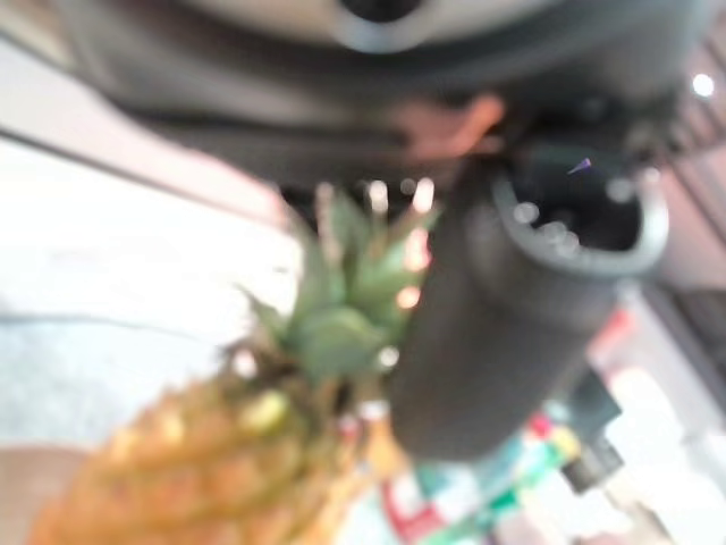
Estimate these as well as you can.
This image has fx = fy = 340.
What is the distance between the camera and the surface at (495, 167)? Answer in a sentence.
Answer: The camera is separated from the surface at (495, 167) by 2.0 inches.
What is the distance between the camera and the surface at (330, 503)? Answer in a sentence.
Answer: The camera is separated from the surface at (330, 503) by 4.7 inches.
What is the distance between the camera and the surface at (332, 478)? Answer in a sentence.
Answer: The camera is separated from the surface at (332, 478) by 4.8 inches.
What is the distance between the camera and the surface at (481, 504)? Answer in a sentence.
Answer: The camera is separated from the surface at (481, 504) by 12.8 inches.
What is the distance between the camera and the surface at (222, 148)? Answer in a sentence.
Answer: The camera is separated from the surface at (222, 148) by 2.5 inches.
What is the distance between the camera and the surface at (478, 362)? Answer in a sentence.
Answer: The camera is separated from the surface at (478, 362) by 2.5 inches.
